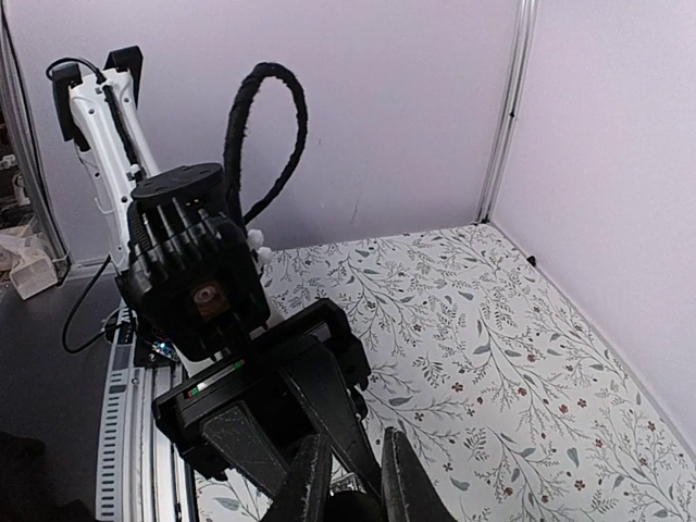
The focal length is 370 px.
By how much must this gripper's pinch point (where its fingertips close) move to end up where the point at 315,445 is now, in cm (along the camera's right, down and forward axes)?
(-0.9, -0.7, -1.1)

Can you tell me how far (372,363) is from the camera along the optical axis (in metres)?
0.536

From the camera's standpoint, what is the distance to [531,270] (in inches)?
29.07

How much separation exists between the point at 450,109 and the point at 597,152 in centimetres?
32.3

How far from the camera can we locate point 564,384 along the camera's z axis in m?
0.501

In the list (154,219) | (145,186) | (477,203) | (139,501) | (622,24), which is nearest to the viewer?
(154,219)

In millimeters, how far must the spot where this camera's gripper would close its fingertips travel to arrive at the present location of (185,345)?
62

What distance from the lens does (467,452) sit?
0.421 metres

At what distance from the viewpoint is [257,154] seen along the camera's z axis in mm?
677

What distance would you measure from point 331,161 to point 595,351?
2.067 ft

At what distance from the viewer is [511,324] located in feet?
2.002

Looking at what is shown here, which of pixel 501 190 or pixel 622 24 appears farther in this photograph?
pixel 501 190

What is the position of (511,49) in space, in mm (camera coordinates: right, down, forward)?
(362, -467, 680)

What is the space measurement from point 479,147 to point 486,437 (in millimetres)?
642

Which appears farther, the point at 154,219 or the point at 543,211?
the point at 543,211

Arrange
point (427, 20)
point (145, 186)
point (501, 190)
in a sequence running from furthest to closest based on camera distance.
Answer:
point (501, 190) → point (427, 20) → point (145, 186)

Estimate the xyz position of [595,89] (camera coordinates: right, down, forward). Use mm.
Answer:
(455, -313, 530)

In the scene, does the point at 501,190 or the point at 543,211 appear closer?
the point at 543,211

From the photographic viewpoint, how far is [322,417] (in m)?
0.127

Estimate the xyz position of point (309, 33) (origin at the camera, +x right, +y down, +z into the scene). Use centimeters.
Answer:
(-7.0, -39.7, 56.7)

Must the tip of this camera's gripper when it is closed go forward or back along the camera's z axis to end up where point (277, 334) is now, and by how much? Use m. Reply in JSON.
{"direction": "forward", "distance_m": 0.069}

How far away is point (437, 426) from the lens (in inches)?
17.85

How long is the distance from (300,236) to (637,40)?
78.1cm

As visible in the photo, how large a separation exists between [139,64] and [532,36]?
759 mm

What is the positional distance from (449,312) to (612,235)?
1.127ft

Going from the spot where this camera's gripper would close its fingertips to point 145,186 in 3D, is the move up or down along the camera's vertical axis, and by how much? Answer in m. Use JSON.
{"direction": "up", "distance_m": 0.094}

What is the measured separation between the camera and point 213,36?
20.54 inches
